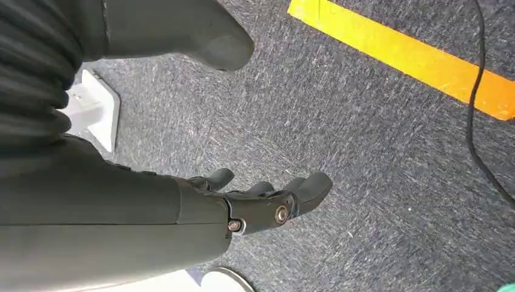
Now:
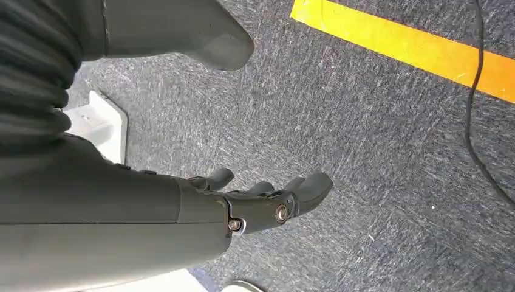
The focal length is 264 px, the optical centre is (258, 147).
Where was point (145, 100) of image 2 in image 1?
[139, 83]
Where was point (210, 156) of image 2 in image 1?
[200, 144]
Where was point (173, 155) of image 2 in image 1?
[164, 141]
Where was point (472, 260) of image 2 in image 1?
[441, 261]
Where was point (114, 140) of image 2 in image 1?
[105, 122]
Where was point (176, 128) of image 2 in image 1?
[168, 114]
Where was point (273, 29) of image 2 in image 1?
[270, 23]
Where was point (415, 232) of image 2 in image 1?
[391, 231]
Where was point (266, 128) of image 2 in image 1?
[257, 121]
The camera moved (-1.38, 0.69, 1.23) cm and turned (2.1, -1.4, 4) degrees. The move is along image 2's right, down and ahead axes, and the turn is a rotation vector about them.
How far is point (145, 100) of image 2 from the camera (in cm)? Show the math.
In image 1: (139, 83)
Lens distortion: small
Corrected for the turn = (139, 83) rotated by (-2.1, 1.4, -4) degrees = (144, 102)
Shift in y = 102 − 100 = 2 px, too small to triangulate
Depth ≈ 109.7 cm
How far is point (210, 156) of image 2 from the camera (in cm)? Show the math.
In image 1: (200, 144)
Lens distortion: small
Corrected for the turn = (200, 144) rotated by (-2.1, 1.4, -4) degrees = (207, 157)
Shift in x = 207 − 210 = -3 px, too small to triangulate
Depth ≈ 97.7 cm
